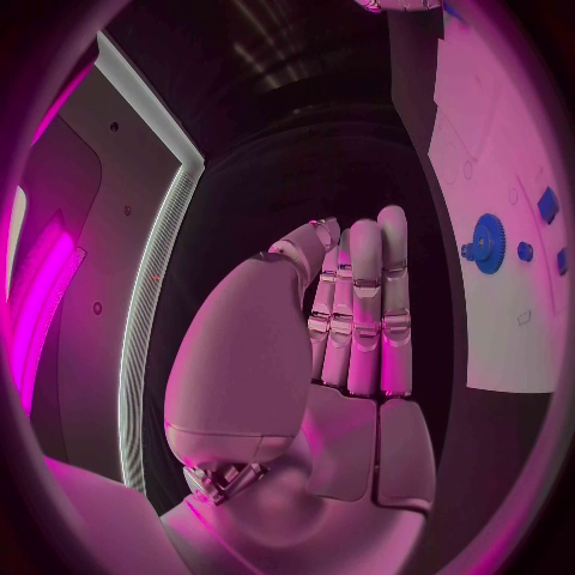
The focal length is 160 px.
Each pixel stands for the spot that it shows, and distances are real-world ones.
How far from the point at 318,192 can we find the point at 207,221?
80.3 cm

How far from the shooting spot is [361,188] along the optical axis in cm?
56.9

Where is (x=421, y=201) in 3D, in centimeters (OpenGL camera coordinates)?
(48.1, 25.2, -44.7)

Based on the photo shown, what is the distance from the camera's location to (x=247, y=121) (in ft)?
3.770

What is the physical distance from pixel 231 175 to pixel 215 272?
0.677 metres

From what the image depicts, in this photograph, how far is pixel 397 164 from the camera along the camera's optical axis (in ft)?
1.726

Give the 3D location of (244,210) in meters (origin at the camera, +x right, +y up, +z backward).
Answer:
(-0.251, 0.351, -0.857)

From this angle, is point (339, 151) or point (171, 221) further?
point (171, 221)

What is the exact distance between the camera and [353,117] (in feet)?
2.344

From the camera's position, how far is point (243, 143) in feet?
3.942

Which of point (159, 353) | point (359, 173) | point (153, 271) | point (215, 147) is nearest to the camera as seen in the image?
point (359, 173)

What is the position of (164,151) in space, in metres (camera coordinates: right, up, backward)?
(-1.291, 1.130, -1.156)

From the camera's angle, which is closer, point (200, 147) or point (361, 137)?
point (361, 137)

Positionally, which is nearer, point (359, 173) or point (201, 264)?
point (359, 173)

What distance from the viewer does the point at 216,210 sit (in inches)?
40.35

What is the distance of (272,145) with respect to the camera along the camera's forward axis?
3.142 feet

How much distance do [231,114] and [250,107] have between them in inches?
8.60

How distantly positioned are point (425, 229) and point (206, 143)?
2044mm

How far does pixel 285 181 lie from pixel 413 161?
62.1cm

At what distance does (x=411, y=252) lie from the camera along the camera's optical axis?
42.8 cm

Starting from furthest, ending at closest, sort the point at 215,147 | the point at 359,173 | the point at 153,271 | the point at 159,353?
the point at 215,147
the point at 153,271
the point at 159,353
the point at 359,173

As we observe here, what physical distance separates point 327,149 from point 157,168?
1.594 metres

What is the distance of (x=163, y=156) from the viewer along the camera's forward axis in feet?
3.786
